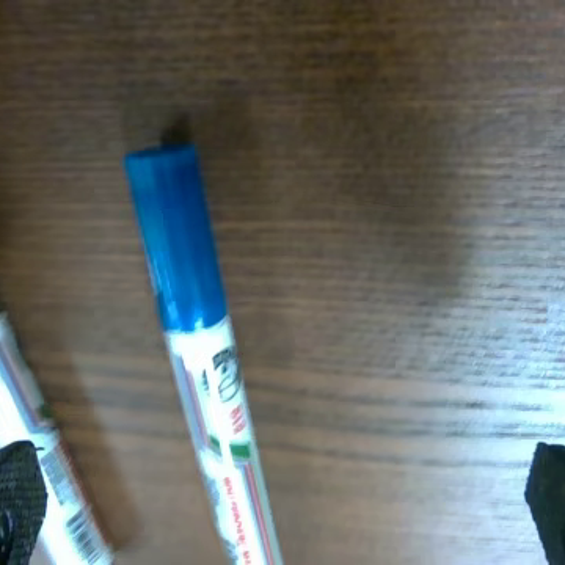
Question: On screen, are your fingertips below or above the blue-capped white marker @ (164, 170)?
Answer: below

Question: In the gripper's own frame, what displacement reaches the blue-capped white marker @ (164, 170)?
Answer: 0.025 metres to the left, then 0.049 metres up, then 0.028 metres forward

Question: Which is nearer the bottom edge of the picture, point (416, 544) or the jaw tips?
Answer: point (416, 544)

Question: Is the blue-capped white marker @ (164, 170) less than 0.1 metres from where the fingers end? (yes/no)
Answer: yes

